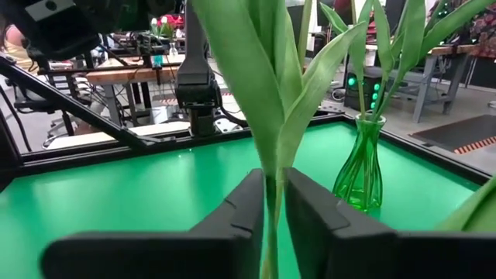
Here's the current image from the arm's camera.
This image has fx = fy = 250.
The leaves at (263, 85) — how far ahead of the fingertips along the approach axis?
About 17 mm.
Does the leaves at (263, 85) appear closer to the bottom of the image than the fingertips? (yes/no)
No.
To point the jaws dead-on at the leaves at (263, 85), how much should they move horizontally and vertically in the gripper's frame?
Left by 3 mm, up by 38 mm.
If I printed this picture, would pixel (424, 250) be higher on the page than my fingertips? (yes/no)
No.
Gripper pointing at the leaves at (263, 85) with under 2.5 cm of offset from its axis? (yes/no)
No
